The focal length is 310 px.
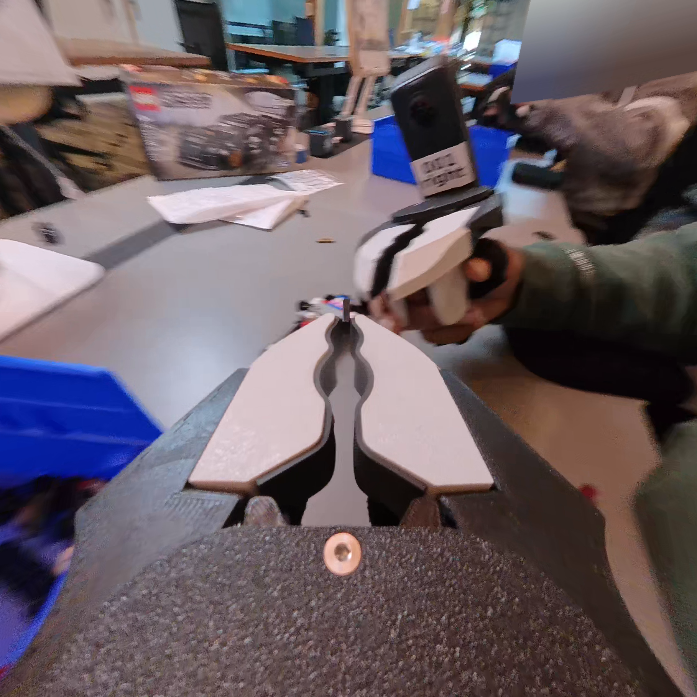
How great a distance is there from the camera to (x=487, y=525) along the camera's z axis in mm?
58

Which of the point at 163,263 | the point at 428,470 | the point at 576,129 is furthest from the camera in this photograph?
the point at 576,129

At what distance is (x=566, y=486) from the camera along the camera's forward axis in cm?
6.5

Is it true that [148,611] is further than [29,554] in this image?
No

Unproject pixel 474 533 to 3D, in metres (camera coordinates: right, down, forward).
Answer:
(0.022, 0.033, 0.056)

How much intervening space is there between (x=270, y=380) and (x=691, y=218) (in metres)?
3.60

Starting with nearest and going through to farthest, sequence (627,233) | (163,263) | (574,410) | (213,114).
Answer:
(574,410) → (163,263) → (213,114) → (627,233)

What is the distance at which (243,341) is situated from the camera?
0.30 meters

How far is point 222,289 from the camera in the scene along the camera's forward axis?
0.35 meters

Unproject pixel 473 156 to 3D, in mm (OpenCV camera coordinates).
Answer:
(90, -140, 221)

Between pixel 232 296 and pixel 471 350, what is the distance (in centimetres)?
26.3

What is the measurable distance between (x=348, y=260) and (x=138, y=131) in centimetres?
39.8

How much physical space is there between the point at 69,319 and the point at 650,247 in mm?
559

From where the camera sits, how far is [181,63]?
1.60 m

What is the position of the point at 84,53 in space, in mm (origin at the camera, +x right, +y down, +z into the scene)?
(-1112, -1238, 1262)

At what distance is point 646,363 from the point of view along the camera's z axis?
0.30 meters

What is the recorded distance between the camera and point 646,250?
11.37 inches

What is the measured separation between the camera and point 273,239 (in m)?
0.44

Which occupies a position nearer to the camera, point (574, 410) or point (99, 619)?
point (99, 619)

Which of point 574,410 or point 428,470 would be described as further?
point 574,410

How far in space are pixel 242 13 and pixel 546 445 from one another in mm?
6615

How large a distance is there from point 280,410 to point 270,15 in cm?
658.7

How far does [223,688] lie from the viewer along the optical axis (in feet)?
0.12
